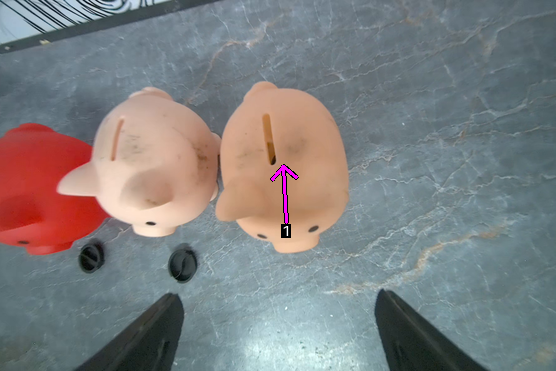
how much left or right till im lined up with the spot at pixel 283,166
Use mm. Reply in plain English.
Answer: Close to 2 mm to the left.
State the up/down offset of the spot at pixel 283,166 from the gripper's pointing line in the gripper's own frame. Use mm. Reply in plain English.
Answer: Shift 40 mm up to line up.
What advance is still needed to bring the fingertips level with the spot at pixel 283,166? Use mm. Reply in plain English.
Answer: 57 mm ahead.
